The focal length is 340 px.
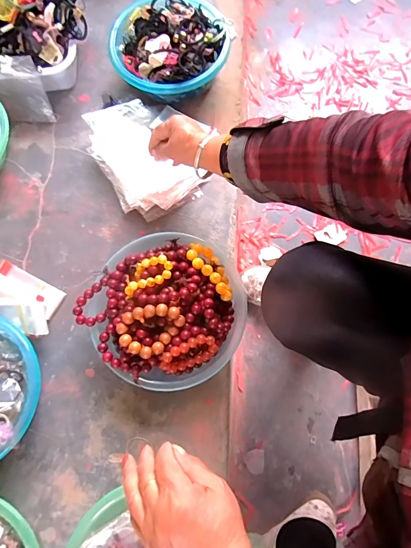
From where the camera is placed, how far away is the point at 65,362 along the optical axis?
584mm

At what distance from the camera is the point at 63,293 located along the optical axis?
0.608 meters

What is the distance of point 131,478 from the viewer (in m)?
0.324

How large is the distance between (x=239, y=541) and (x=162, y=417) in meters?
0.294

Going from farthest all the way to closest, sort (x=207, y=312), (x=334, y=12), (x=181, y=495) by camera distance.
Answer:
(x=334, y=12), (x=207, y=312), (x=181, y=495)

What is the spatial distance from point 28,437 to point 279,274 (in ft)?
1.604

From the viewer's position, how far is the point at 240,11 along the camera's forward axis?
74.6 centimetres

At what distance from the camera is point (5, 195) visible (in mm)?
676

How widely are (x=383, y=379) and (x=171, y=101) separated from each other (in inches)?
24.73

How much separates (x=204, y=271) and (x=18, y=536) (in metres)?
0.439

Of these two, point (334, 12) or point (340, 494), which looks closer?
point (340, 494)

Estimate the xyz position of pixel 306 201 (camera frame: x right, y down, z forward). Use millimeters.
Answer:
(116, -82, 380)

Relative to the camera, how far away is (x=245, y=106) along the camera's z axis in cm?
92.4

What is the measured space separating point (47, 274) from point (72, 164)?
8.74 inches

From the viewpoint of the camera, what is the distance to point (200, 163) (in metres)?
0.483

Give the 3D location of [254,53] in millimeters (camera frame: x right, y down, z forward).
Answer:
(144, -626, 968)

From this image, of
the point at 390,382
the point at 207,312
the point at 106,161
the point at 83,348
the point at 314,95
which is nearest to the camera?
the point at 390,382

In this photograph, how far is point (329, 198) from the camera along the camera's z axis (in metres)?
0.342

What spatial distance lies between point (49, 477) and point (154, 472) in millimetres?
324

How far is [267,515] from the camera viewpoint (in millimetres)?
662

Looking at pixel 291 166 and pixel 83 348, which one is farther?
pixel 83 348

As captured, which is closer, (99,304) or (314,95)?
(99,304)

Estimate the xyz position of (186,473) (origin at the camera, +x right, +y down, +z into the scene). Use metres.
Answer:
(-0.016, 0.181, 0.305)
